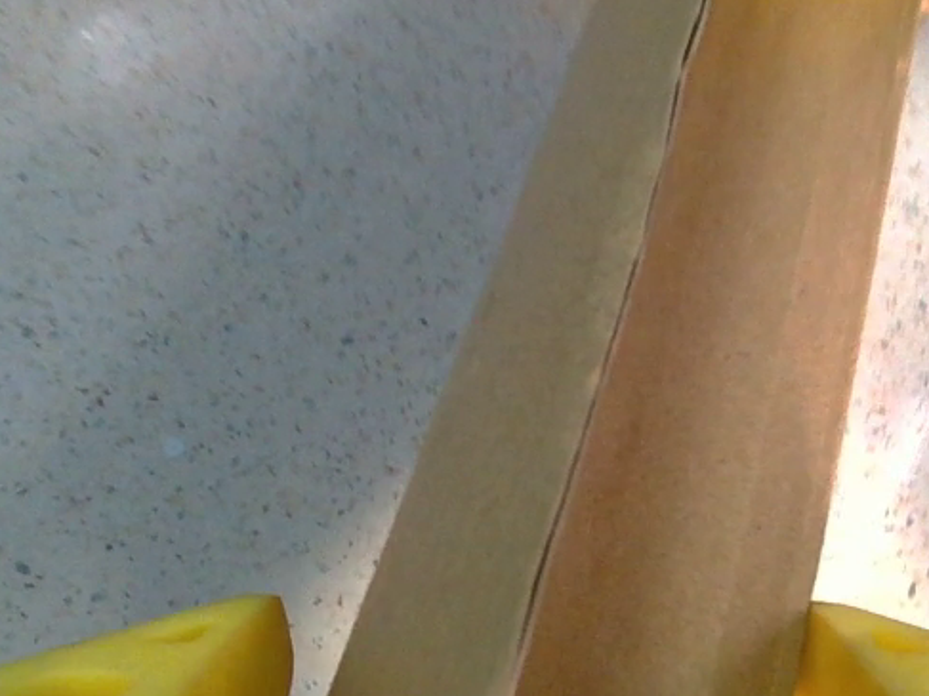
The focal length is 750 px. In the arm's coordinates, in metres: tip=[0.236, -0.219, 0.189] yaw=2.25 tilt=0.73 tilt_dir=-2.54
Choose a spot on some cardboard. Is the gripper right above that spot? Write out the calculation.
Cardboard: pixel (603, 546)
Spot straight below the gripper: (534, 641)
Gap right in the image ≈ 0.007 m
Gap up in the image ≈ 0.011 m
Image right, in the arm's axes = (cos(yaw), sin(yaw)) = (cos(2.25), sin(2.25)) = (-0.628, 0.778)
Image up, in the arm's axes = (-sin(yaw), cos(yaw)) = (-0.778, -0.628)
Move = gap right × image right + gap up × image up = 0.007 × (-0.628, 0.778) + 0.011 × (-0.778, -0.628) = (-0.013, -0.001) m
Target = tip + move = (0.236, -0.219) + (-0.013, -0.001) = (0.223, -0.220) m
Length of the move = √((-0.013)² + (-0.001)²) = 0.013 m
Lined up (within 0.02 m)? 0.013 < 0.02, so yes
